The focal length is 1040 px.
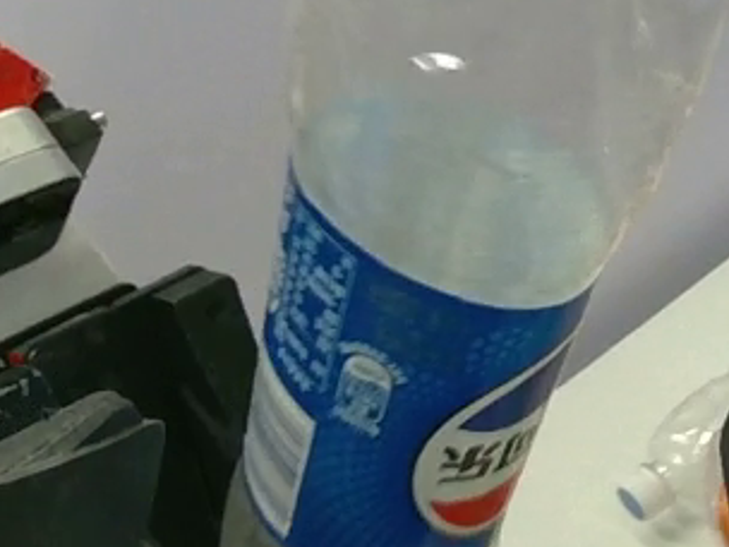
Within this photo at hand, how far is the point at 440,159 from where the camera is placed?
0.477 feet

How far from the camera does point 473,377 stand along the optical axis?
0.547ft

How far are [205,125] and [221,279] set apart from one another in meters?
0.499

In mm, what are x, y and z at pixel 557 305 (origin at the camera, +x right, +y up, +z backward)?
(30, -5, -160)

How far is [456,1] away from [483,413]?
70mm

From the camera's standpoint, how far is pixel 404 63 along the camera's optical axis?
0.463ft

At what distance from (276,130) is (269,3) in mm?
93

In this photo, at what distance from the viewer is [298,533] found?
7.83 inches

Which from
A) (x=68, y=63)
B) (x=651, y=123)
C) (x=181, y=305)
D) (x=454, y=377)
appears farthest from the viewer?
(x=68, y=63)

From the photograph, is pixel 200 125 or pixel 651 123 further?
pixel 200 125

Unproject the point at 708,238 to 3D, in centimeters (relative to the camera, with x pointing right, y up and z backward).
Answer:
(32.2, 3.2, -94.8)

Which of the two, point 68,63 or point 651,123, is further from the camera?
point 68,63

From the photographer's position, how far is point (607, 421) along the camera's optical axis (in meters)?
0.807

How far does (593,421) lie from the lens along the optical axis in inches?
32.17

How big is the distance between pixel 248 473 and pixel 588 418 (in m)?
0.648

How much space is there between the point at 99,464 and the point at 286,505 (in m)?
0.074

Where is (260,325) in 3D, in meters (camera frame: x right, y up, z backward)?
(-0.079, -0.040, -0.821)

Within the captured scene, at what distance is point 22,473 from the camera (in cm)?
11.0

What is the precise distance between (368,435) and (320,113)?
0.186 ft

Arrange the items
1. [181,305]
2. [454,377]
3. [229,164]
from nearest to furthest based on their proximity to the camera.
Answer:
[454,377]
[181,305]
[229,164]

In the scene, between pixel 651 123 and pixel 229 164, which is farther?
pixel 229 164

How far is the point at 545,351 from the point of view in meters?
0.168

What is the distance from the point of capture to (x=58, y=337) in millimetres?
275
